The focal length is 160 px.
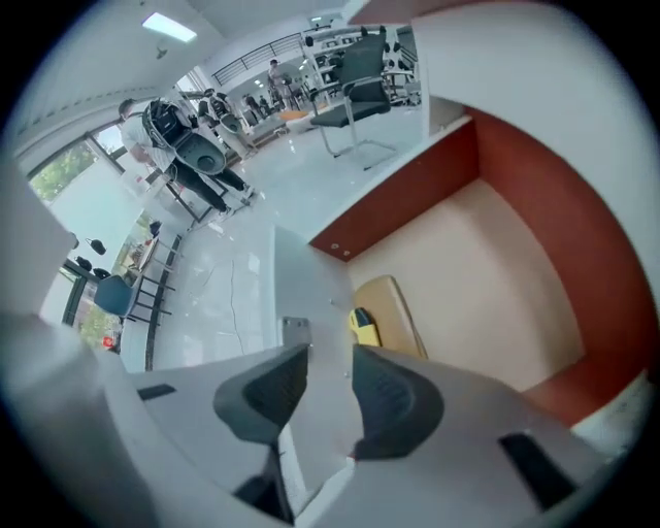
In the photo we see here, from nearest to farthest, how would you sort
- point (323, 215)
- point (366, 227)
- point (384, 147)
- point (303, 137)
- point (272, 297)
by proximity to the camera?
point (272, 297), point (366, 227), point (323, 215), point (384, 147), point (303, 137)

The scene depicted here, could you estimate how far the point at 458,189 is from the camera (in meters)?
0.176

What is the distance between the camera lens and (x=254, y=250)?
1105 mm

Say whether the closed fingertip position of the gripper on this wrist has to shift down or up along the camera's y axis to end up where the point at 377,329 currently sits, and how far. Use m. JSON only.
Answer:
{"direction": "down", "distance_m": 0.036}

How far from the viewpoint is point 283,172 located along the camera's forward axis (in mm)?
1622

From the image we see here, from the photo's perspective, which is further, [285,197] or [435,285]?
[285,197]

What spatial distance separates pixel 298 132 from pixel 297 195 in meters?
2.262

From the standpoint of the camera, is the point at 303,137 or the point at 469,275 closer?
the point at 469,275

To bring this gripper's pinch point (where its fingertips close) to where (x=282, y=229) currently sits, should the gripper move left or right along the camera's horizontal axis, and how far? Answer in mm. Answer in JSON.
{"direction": "left", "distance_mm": 61}

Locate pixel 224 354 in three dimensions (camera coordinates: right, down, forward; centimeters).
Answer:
(-66.4, 54.2, 79.2)

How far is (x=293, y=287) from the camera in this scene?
0.177 m

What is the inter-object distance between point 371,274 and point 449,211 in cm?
15.2

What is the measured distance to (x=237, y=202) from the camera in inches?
65.47

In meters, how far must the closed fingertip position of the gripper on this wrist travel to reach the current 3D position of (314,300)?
0.086

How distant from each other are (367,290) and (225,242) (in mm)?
1546

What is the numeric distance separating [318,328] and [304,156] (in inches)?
82.94

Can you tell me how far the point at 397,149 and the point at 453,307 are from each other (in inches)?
62.85

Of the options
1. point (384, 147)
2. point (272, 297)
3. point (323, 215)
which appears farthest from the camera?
point (384, 147)

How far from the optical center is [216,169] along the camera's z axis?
3.573 feet

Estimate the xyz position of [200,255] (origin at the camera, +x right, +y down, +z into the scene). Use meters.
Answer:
(-1.440, -0.136, 1.437)

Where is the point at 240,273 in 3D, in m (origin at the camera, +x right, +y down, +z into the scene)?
(-0.653, 0.046, 1.045)

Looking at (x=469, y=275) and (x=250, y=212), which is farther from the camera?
(x=250, y=212)

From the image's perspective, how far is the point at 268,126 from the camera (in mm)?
2828

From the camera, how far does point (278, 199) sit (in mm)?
1330

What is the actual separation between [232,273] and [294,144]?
7.397ft

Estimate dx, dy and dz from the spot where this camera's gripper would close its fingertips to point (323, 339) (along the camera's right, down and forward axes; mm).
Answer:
(-2, 30, 63)

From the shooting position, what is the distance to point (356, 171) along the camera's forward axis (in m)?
1.165
